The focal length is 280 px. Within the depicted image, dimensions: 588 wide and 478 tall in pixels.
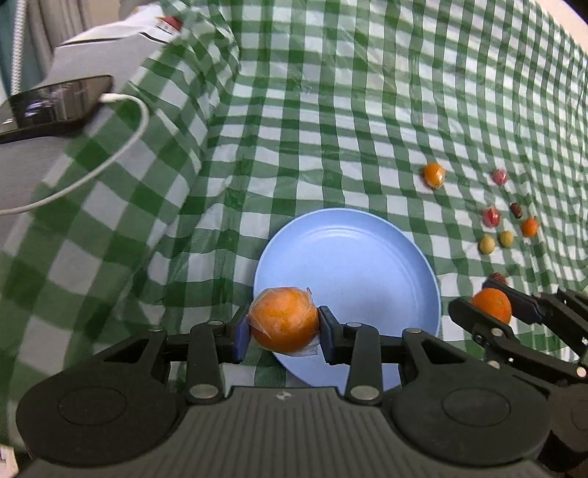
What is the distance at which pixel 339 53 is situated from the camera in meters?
0.411

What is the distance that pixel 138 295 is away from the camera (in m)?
0.217

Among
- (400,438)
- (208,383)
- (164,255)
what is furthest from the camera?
(164,255)

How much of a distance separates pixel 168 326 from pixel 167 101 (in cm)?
23.2

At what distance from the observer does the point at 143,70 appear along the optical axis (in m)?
0.225

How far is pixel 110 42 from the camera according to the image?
0.219 m

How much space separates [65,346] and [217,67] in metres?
0.415

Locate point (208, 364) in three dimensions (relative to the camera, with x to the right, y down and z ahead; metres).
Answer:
(-0.022, 0.035, 0.072)

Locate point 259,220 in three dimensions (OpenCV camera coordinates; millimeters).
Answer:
(-30, -28, 308)

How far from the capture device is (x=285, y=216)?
317 millimetres

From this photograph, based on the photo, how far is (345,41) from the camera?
0.399 meters

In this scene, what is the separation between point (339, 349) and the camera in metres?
0.094

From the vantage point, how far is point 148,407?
4.8 cm

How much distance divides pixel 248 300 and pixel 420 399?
20.9cm

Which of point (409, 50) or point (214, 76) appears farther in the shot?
point (409, 50)

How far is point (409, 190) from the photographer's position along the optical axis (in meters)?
0.370

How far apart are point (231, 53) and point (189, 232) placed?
0.328 meters

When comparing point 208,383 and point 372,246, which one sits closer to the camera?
point 208,383

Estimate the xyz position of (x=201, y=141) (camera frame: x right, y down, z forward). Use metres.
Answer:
(-0.106, -0.132, 0.316)

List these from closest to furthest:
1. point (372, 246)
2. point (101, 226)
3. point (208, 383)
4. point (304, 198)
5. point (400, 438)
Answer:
point (400, 438)
point (208, 383)
point (101, 226)
point (372, 246)
point (304, 198)

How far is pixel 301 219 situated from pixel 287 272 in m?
0.059

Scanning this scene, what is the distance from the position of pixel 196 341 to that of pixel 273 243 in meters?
0.192

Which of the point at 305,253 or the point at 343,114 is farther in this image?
the point at 343,114
